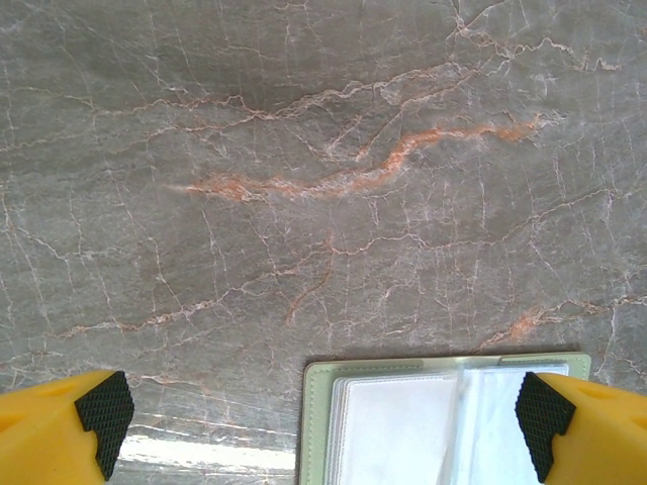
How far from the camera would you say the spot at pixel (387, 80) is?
17.5cm
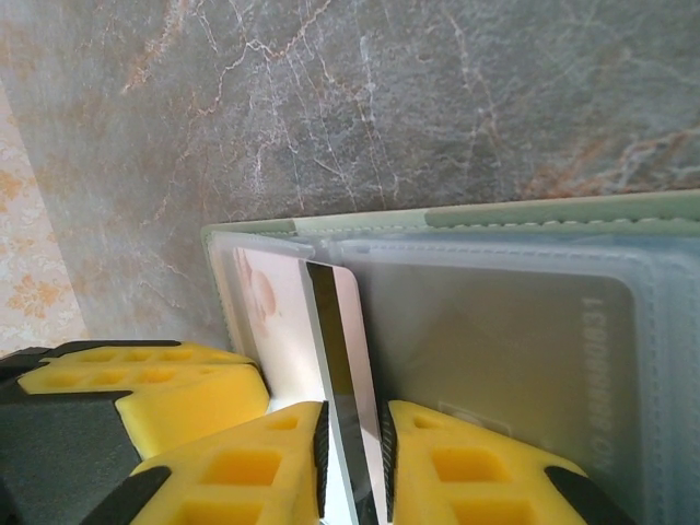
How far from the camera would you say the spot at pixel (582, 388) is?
6.2cm
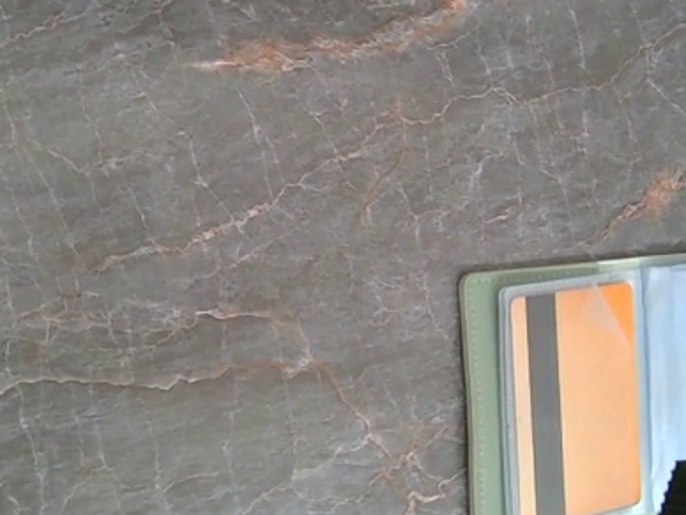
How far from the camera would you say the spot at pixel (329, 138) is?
23.2cm
